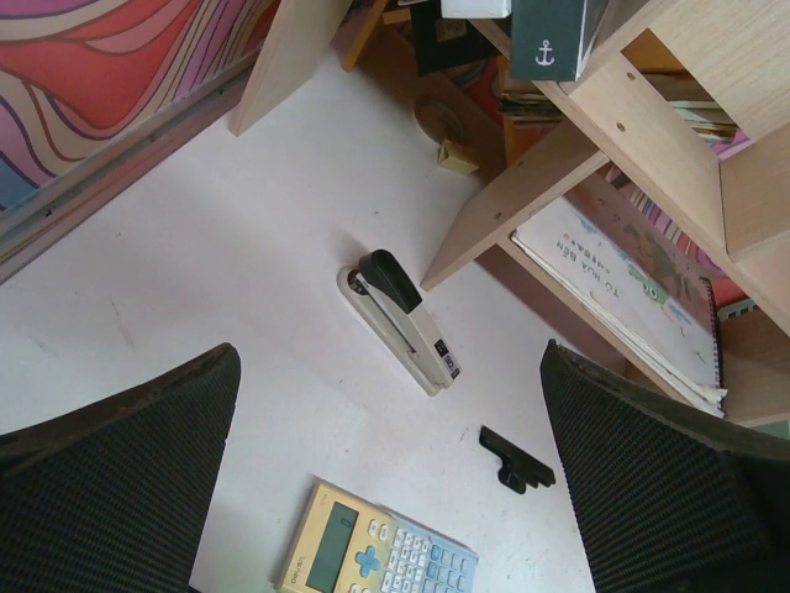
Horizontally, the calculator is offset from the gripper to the left.
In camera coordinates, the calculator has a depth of 36.6 cm.
